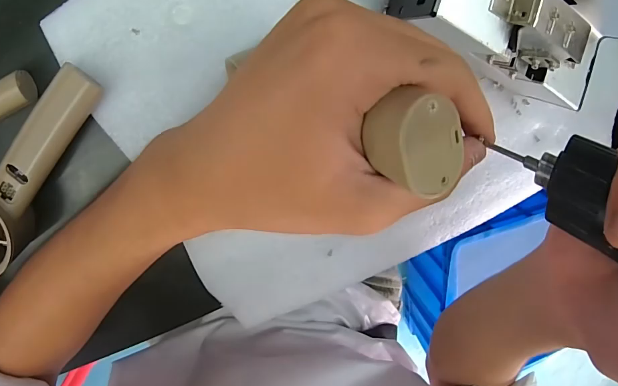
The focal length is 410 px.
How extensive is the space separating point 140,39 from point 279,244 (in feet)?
0.562

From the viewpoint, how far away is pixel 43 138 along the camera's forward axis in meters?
0.214

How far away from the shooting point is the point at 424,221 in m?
0.308

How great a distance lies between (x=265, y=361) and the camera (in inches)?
12.54

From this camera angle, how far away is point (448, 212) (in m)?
0.308

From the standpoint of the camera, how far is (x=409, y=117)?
0.113 meters

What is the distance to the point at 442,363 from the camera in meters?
0.317

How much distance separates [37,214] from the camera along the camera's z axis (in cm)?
25.8

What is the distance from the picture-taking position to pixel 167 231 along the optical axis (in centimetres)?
15.4

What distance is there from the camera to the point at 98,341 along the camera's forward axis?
308 mm

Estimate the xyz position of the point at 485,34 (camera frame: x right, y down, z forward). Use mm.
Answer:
(99, -85, 199)

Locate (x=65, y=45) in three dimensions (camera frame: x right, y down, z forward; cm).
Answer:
(-15.4, -9.9, 22.2)

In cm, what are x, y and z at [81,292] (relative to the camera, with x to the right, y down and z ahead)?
(-10.9, 4.9, 17.4)
